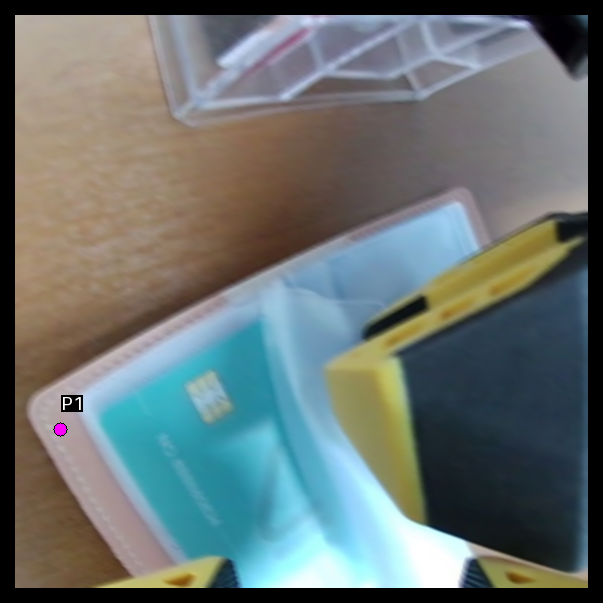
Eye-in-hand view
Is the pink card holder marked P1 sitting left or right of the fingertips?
Left.
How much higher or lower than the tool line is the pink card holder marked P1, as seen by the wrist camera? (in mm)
23 mm up.
